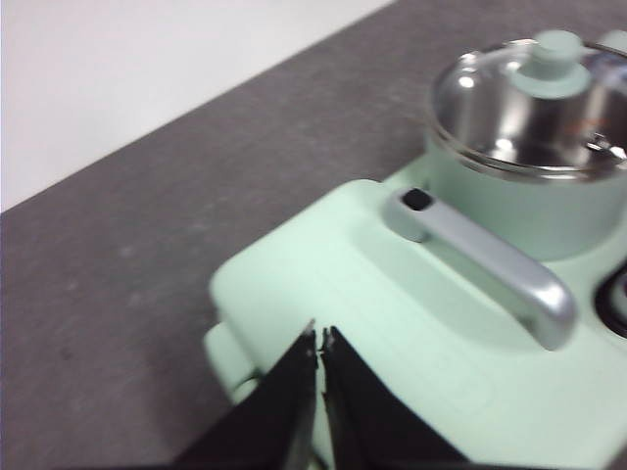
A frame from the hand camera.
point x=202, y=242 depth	48.5 centimetres
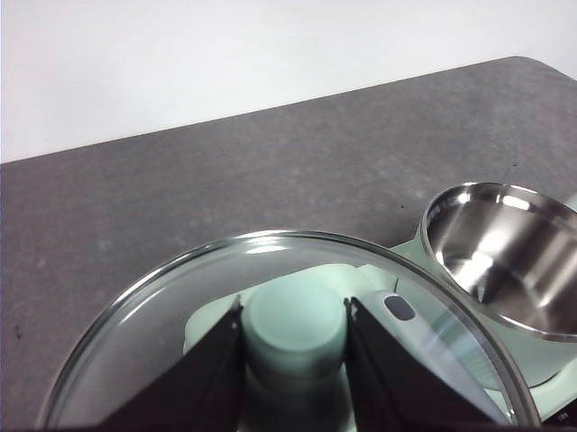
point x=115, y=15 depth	49.7 centimetres
